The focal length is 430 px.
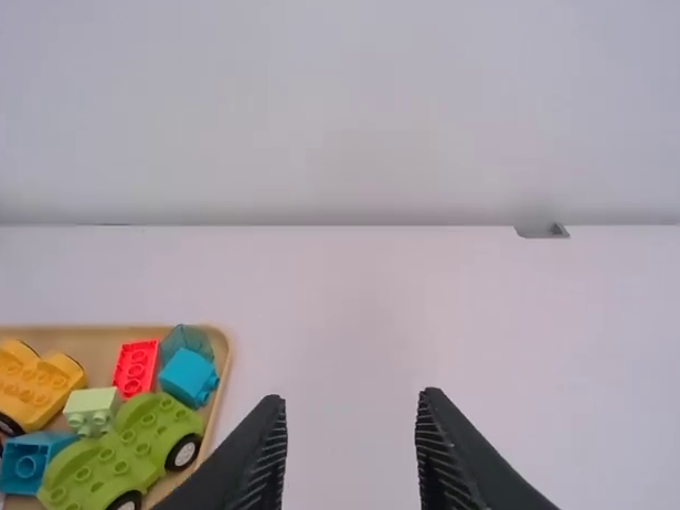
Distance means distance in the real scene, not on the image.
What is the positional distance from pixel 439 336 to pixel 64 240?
473mm

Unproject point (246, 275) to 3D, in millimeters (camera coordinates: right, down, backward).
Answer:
(-104, 23, -486)

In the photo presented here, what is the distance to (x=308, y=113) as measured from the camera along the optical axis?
512 mm

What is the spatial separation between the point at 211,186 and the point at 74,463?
14.38 inches

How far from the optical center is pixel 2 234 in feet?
1.84

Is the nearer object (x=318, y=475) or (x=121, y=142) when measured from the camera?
(x=318, y=475)

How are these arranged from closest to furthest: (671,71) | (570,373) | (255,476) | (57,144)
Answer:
(255,476) < (570,373) < (671,71) < (57,144)

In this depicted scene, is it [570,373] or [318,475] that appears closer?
[318,475]

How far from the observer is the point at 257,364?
15.04 inches

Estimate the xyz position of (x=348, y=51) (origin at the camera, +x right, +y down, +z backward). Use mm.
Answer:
(9, -224, -473)

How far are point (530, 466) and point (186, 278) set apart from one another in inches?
14.89

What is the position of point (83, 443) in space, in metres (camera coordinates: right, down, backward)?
(-0.172, 0.126, -0.290)

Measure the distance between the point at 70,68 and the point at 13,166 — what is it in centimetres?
16.2

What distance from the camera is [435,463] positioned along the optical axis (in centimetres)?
7.8

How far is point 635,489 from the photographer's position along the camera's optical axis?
28.8 cm

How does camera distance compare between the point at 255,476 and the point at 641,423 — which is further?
the point at 641,423

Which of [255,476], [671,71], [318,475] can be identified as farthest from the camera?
[671,71]

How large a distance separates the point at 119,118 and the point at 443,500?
22.17 inches

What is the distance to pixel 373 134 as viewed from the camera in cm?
52.6

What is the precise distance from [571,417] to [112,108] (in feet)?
1.87

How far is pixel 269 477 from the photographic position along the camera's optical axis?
3.24 inches

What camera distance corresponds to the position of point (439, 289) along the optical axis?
462mm

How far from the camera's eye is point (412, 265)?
19.65 inches
